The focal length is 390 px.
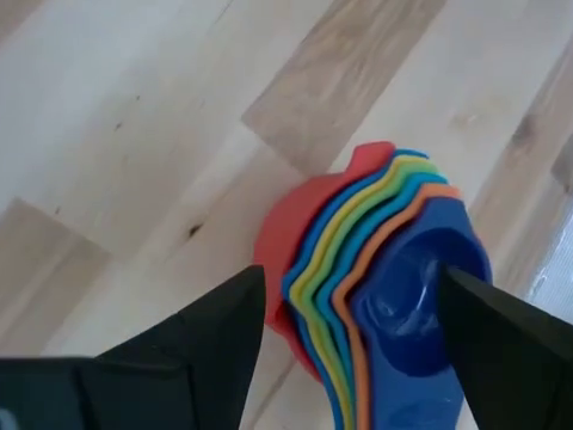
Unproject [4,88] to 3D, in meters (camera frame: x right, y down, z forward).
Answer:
(-0.093, -0.042, 0.136)

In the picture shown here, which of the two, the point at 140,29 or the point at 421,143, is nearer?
the point at 140,29

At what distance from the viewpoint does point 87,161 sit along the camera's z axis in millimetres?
146

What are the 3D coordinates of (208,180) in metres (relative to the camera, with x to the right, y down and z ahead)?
(-0.032, -0.014, 0.163)

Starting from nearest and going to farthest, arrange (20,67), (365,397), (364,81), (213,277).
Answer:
1. (365,397)
2. (20,67)
3. (213,277)
4. (364,81)

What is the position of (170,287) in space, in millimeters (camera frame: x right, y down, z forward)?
(-47, 29, 160)

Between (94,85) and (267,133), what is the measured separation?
2.64 inches

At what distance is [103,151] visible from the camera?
148 mm

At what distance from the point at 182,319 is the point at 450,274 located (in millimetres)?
65

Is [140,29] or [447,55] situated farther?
[447,55]

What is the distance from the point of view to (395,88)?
0.637 ft

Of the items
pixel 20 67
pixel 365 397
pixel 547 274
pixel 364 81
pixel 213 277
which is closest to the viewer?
pixel 365 397

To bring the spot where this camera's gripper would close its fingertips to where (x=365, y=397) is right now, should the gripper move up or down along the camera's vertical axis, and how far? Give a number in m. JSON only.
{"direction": "down", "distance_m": 0.035}

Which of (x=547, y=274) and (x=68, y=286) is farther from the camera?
(x=547, y=274)

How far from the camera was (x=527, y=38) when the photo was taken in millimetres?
228

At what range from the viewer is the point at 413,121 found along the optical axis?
0.656 ft

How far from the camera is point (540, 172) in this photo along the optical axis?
0.243 metres

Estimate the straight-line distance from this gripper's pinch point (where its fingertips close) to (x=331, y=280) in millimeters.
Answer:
8

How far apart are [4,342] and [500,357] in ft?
0.513

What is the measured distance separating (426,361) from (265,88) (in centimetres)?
12.5

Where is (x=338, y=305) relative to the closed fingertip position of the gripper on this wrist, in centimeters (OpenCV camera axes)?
(-0.4, 0.6, 0.3)

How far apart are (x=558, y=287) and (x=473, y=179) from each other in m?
0.118

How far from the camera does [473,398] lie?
8.1cm

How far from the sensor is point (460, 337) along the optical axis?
8.7 cm

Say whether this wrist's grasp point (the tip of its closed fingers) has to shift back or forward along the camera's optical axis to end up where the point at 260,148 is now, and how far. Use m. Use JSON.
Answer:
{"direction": "forward", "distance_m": 0.062}

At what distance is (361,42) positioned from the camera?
185mm

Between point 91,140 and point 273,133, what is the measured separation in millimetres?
71
